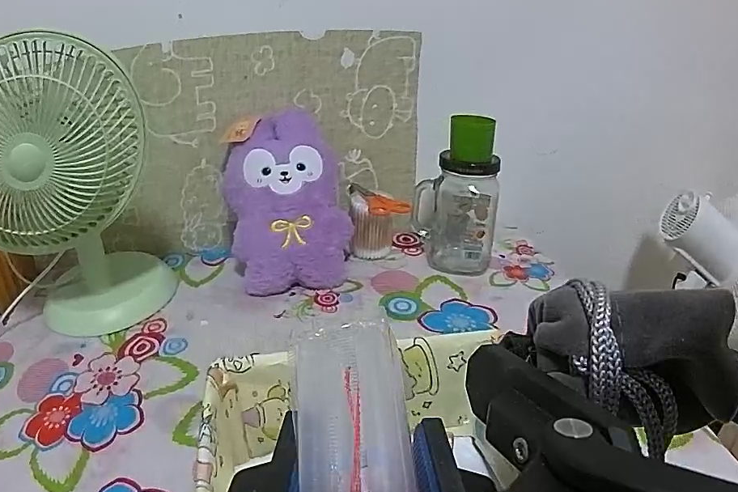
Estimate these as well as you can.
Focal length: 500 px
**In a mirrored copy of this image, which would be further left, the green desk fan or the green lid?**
The green lid

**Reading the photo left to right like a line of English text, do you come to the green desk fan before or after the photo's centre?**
Before

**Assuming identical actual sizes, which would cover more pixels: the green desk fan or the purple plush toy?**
The green desk fan

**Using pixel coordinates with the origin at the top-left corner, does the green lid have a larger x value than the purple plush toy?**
Yes

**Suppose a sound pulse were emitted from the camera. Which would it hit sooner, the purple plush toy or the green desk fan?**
The green desk fan

